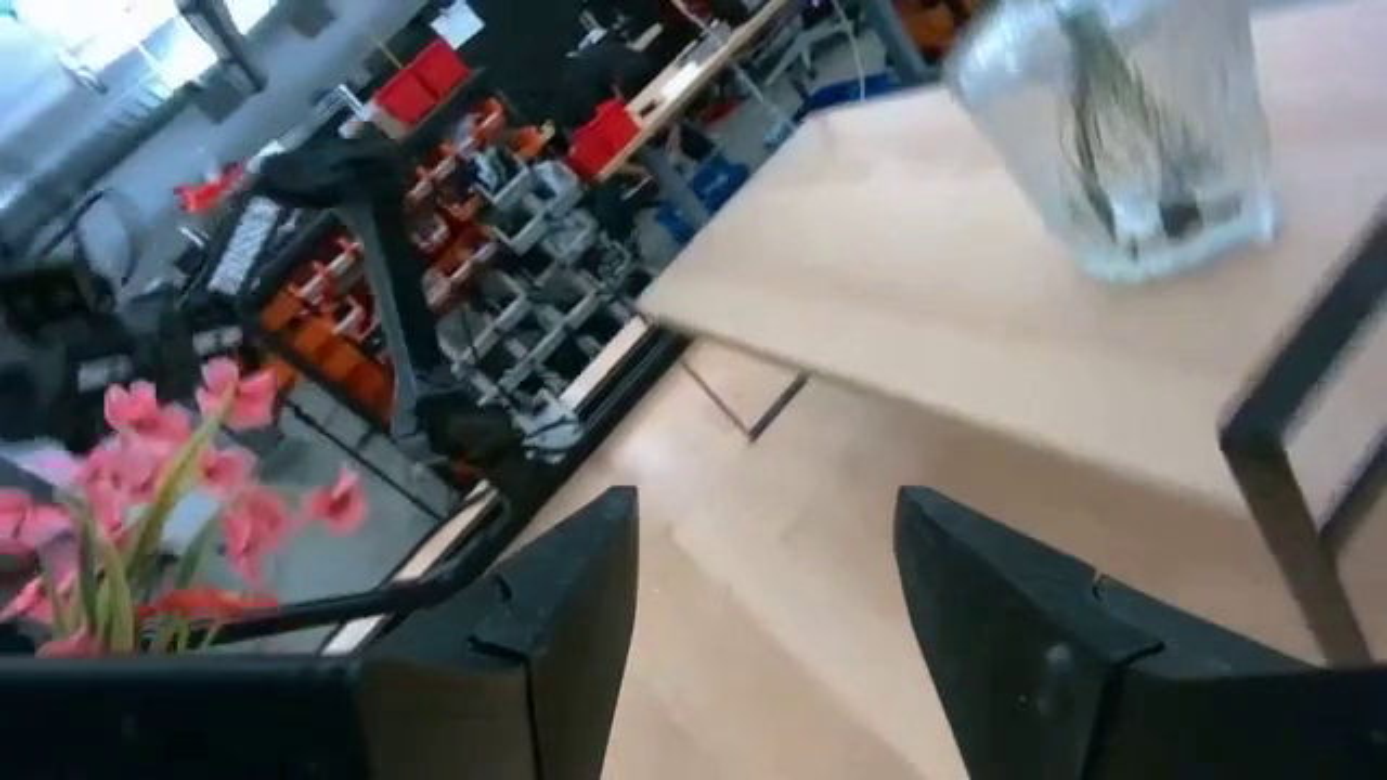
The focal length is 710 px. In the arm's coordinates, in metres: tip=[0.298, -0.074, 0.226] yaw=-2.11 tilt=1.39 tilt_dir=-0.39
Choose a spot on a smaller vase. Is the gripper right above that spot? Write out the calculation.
Smaller vase: pixel (1128, 118)
Spot straight below the gripper: (1012, 753)
Offset right in the picture: about 0.103 m
Offset up in the picture: about 0.116 m
Picture right, in the arm's axes = (cos(yaw), sin(yaw)) = (cos(-2.11), sin(-2.11)) = (-0.513, -0.858)
Picture up, in the arm's axes = (-sin(yaw), cos(yaw)) = (0.858, -0.513)
Move = offset right * picture right + offset up * picture up = 0.103 * (-0.513, -0.858) + 0.116 * (0.858, -0.513) = (0.047, -0.148) m
New position = tip + move = (0.298, -0.074) + (0.047, -0.148) = (0.345, -0.222) m
Length of the move = sqrt(0.047^2 + (-0.148)^2) = 0.155 m
Lined up (within 0.02 m)? 0.155 >= 0.02, so no
